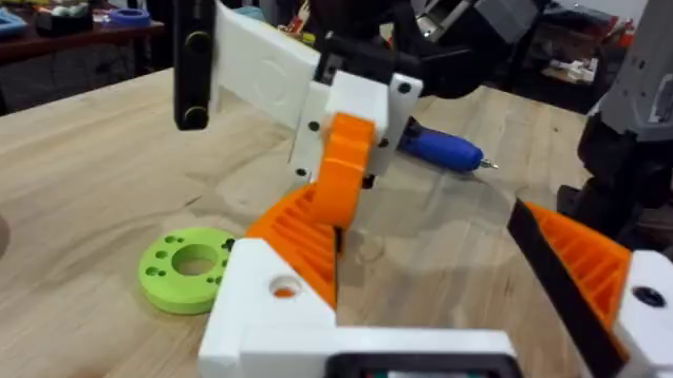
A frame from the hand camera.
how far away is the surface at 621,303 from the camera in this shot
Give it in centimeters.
9.1 cm from the camera.
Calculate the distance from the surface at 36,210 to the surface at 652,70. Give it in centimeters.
Estimated: 57.2 cm.
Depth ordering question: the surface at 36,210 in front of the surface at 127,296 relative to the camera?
no
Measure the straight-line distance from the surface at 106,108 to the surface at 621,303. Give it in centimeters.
Straight line: 62.7 cm.
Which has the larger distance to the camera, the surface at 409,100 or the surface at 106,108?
That's the surface at 106,108.
